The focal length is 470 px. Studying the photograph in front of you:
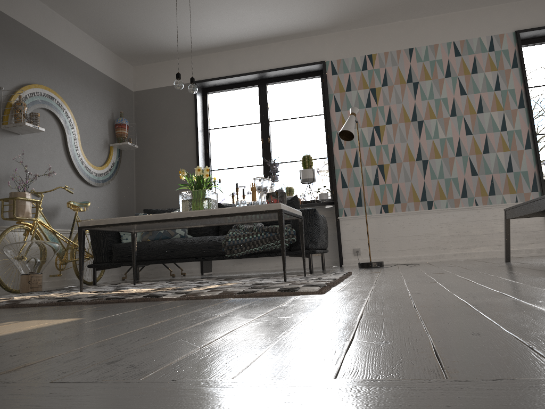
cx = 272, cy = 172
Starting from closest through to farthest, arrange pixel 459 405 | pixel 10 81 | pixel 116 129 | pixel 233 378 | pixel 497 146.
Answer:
pixel 459 405
pixel 233 378
pixel 10 81
pixel 497 146
pixel 116 129

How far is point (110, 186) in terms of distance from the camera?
5941 mm

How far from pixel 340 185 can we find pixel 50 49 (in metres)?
3.64

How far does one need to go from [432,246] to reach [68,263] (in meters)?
4.06

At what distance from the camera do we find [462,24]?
5779 millimetres

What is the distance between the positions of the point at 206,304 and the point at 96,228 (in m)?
1.73

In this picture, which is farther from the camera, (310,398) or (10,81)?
(10,81)

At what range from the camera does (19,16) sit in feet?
15.4

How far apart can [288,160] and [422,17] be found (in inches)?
1271

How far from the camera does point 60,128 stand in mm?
5127

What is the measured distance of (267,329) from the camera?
1.20m

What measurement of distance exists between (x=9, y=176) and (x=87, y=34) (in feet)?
7.39

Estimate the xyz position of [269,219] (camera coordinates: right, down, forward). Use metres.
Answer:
(-0.02, 0.35, 3.55)

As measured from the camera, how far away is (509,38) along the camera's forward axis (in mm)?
5620

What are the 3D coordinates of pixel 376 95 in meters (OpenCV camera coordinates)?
(1.30, -0.97, 5.90)

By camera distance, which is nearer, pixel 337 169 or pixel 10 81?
pixel 10 81

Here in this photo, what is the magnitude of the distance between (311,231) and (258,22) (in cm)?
288

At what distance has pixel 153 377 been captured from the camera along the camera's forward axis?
780 millimetres

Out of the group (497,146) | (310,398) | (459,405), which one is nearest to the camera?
(459,405)

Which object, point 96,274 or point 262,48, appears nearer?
point 96,274

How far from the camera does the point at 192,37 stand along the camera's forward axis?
19.8ft

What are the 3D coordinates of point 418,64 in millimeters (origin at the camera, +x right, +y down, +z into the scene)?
(1803, -1332, 5834)

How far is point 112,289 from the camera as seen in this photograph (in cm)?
341
